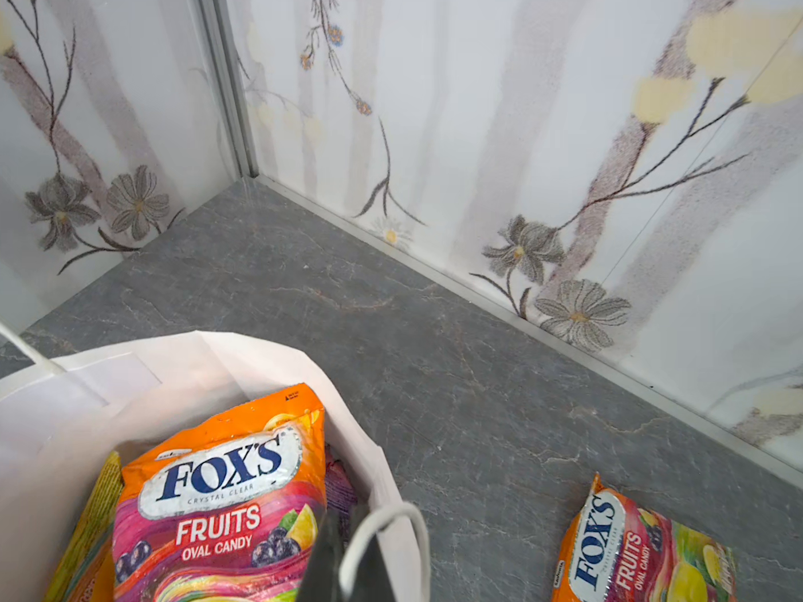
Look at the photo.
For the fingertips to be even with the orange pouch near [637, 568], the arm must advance 144 millimetres.
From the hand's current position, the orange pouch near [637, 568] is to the right.
